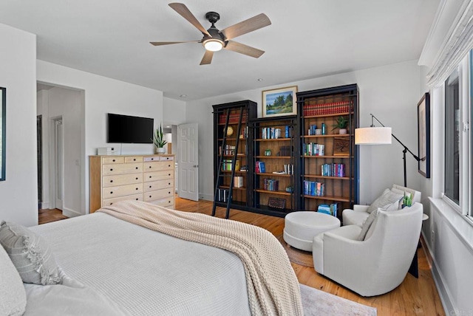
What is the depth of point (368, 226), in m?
2.07
